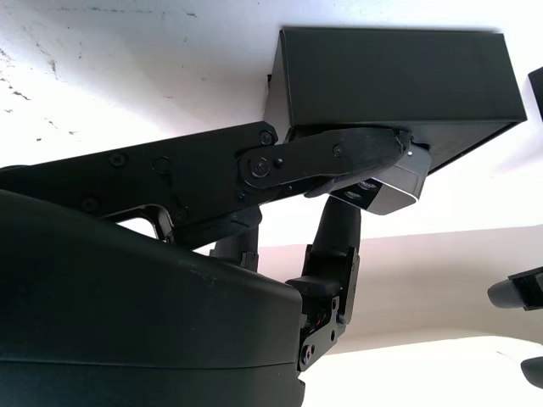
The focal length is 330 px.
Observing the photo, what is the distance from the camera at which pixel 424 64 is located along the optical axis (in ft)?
0.385

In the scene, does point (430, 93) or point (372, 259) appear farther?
point (372, 259)

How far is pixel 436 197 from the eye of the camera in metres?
0.410

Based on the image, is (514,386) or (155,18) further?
(514,386)

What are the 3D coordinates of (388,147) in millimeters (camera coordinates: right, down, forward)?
(35, -19, 108)

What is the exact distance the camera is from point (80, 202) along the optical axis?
0.071 meters

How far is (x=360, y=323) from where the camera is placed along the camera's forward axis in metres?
1.033

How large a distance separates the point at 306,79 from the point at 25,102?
0.127m

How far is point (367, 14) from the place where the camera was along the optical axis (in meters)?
0.115

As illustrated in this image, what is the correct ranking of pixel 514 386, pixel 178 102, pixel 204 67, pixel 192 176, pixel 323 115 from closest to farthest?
1. pixel 192 176
2. pixel 323 115
3. pixel 204 67
4. pixel 178 102
5. pixel 514 386

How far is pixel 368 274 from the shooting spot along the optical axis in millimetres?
1071

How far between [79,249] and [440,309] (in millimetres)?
1196

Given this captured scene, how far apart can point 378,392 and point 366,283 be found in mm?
308

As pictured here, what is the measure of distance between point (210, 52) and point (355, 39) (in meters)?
0.054

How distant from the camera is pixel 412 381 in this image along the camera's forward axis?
96.3cm

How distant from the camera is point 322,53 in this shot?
0.114m

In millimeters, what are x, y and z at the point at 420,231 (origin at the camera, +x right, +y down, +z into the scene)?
(296, 56, 696)

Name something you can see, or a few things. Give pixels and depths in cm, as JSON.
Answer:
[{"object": "box", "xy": [390, 76], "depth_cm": 11.4}]
